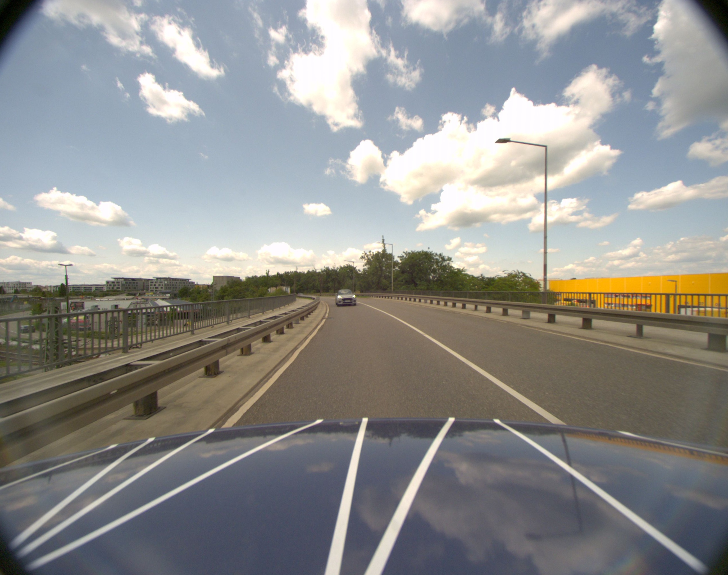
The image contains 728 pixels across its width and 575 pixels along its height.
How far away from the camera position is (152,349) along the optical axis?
6.68 m

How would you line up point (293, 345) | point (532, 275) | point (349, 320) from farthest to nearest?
1. point (532, 275)
2. point (349, 320)
3. point (293, 345)

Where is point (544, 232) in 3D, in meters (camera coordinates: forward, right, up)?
(12.89, 9.03, 2.89)

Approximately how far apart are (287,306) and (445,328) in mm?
17299

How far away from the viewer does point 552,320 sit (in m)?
8.73

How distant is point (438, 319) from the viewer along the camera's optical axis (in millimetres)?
12618

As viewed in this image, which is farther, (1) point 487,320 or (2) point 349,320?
(2) point 349,320

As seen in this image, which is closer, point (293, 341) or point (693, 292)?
point (293, 341)

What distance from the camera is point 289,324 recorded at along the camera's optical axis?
8217mm

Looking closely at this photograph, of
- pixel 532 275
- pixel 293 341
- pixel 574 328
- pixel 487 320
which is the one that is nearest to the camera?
pixel 293 341

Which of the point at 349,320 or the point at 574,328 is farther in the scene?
the point at 349,320

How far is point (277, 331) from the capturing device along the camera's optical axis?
6983mm

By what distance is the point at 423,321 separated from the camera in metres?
12.1

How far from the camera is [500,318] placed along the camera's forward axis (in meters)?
11.6

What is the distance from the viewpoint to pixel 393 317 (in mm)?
14004

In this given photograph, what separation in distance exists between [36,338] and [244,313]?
8.09m

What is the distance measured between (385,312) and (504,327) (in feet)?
27.9

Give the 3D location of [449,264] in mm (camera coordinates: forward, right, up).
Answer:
(42241, 13829, 4342)

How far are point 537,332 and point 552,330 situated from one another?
21.8 inches

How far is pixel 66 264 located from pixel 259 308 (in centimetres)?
2897

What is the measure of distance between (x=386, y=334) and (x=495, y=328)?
415 cm

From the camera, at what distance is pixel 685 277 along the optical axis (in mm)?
76158

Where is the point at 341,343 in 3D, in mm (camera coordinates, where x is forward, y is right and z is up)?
(7821, -729, -1629)
